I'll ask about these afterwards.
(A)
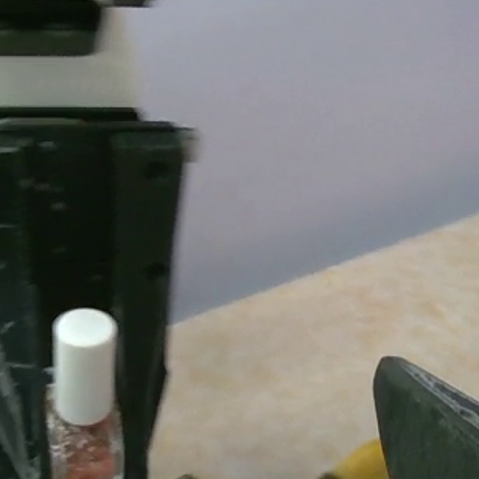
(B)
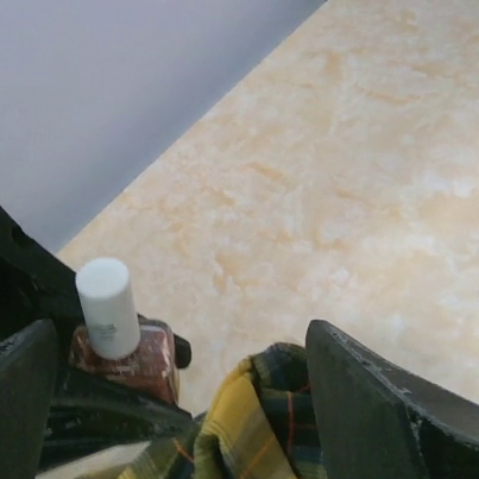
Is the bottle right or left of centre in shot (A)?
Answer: left
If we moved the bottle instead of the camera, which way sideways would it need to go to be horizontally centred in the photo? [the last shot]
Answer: right
